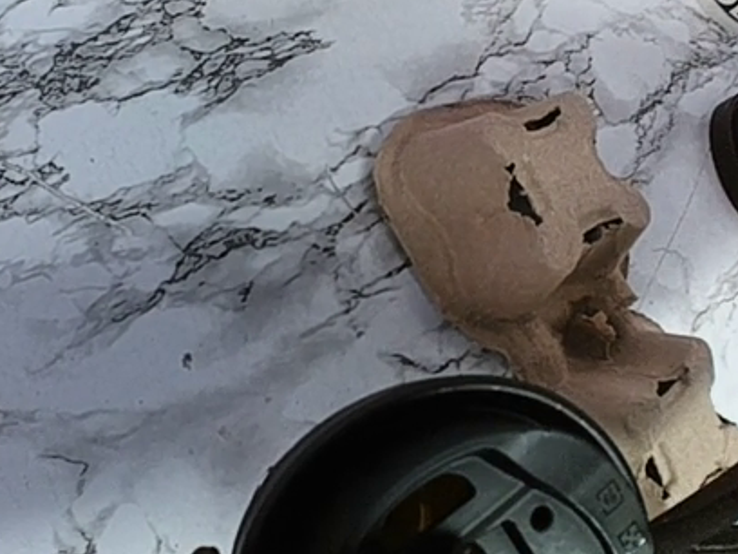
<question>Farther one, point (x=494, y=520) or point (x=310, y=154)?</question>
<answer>point (x=310, y=154)</answer>
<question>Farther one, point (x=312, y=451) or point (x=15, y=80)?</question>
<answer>point (x=15, y=80)</answer>
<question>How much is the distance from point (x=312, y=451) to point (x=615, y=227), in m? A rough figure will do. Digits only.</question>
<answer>0.16</answer>
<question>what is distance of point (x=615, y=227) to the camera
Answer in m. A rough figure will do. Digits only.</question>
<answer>0.21</answer>
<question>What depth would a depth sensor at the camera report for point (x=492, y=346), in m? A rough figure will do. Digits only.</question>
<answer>0.23</answer>
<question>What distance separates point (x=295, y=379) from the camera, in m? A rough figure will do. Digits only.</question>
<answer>0.21</answer>
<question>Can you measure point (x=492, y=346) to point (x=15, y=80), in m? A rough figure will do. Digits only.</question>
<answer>0.21</answer>
